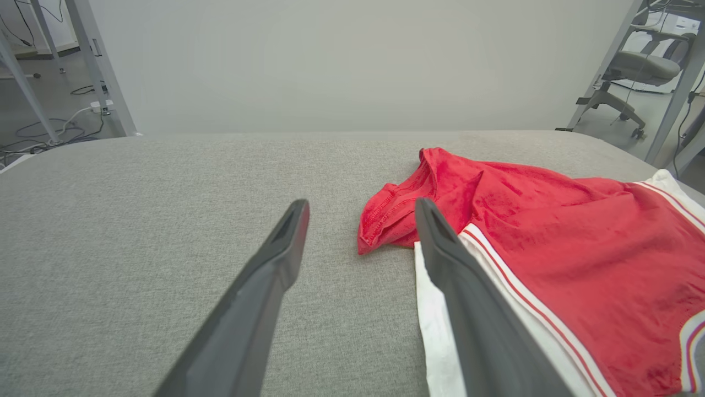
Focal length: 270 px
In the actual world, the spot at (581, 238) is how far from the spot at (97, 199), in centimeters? 48.7 centimeters.
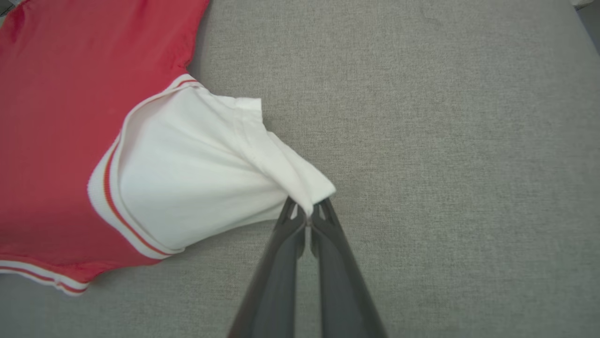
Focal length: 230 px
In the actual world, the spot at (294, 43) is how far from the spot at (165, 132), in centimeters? 14.0 centimeters.
